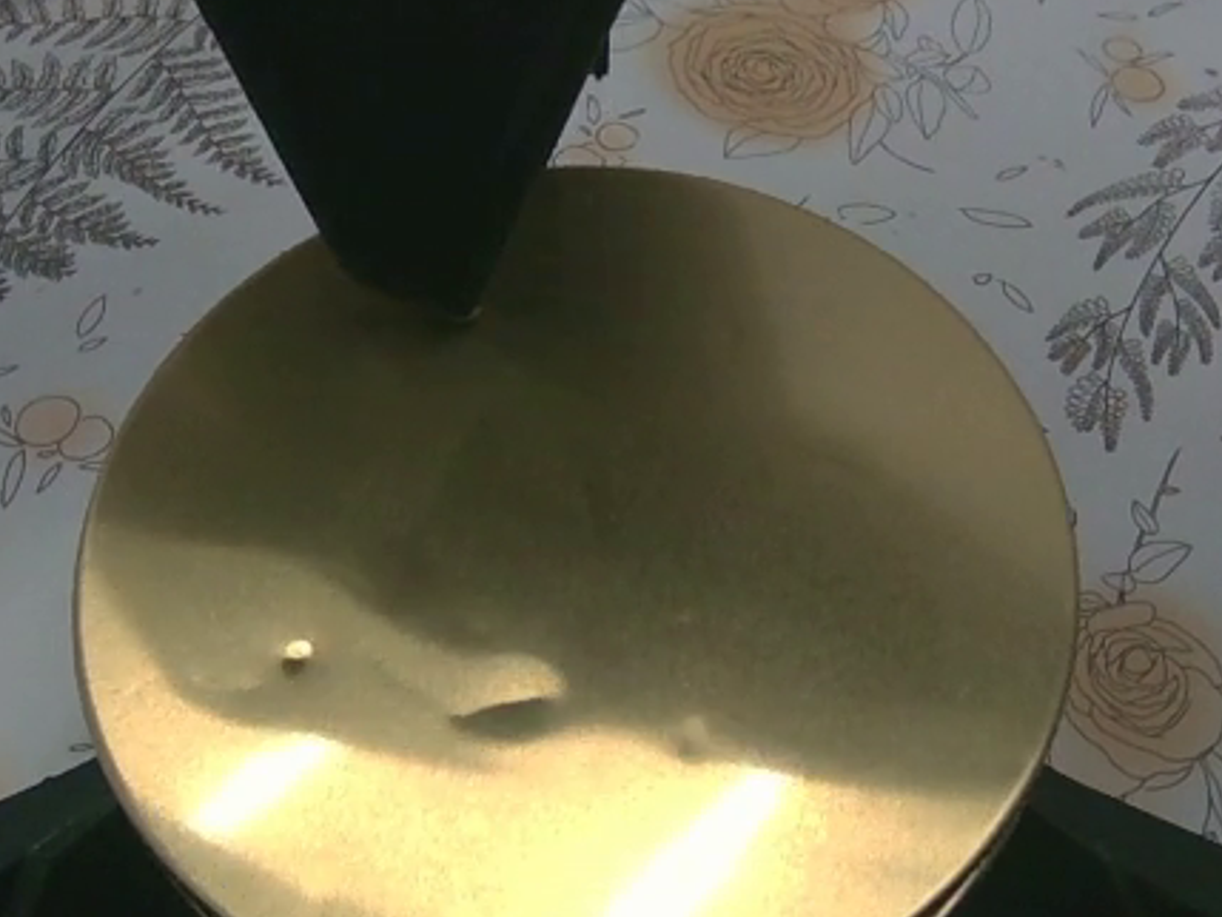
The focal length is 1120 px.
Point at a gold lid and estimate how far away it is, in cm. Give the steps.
Location: (573, 662)
Edges: (106, 764), (1062, 490)
Size in pixels = √((1062 − 106)² + (764 − 490)²) = 994 px
Real size ≈ 7.9 cm
Depth = focal length × real size / size in pixels = 1120 × 7.9 / 994 = 8.9 cm
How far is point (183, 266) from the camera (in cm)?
19.3
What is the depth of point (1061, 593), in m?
0.09
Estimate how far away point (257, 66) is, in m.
0.08
